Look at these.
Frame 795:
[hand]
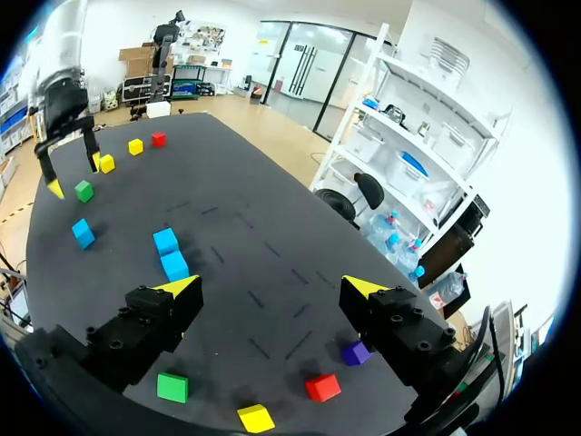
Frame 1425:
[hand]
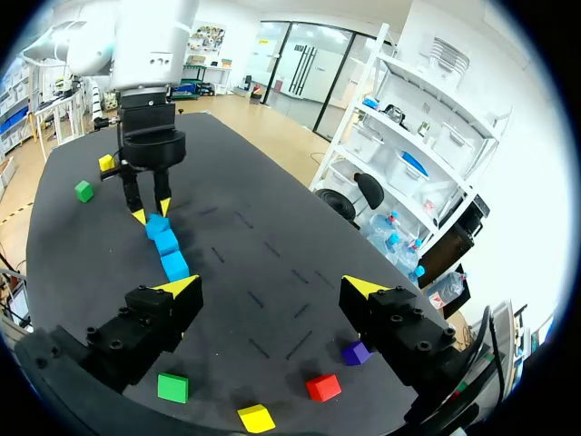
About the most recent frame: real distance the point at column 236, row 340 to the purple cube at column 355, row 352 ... 16.2 centimetres
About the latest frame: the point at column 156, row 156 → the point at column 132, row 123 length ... 5.8 centimetres
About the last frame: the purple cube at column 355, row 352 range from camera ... 19.3 centimetres
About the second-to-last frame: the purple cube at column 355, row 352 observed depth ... 19.3 centimetres
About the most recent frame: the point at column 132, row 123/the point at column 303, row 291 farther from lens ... The point at column 303, row 291
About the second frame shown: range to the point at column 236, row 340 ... 19.7 centimetres
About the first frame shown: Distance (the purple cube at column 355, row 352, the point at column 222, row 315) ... 18.9 centimetres
